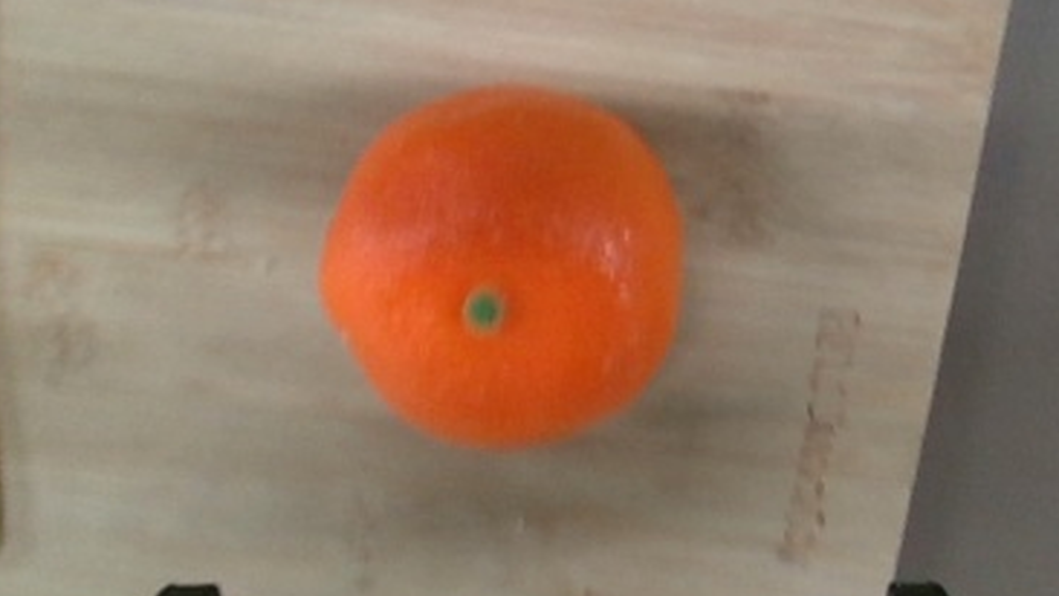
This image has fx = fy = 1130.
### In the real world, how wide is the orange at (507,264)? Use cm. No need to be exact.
7 cm wide.

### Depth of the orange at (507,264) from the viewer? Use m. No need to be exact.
It's roughly 0.21 m from the lens.

